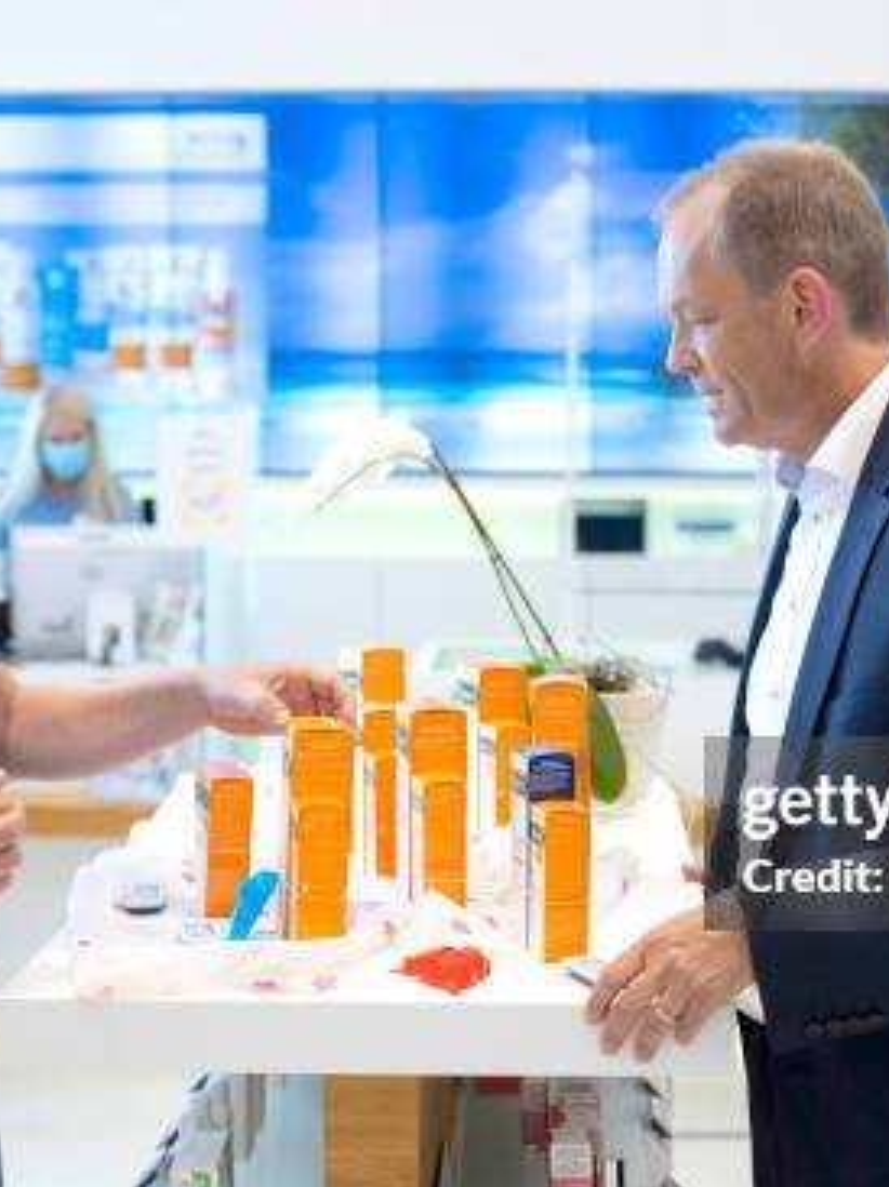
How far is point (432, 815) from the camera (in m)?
2.27
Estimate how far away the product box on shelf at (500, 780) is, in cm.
243.8
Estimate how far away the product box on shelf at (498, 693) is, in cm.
258.2
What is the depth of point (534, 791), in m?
2.12
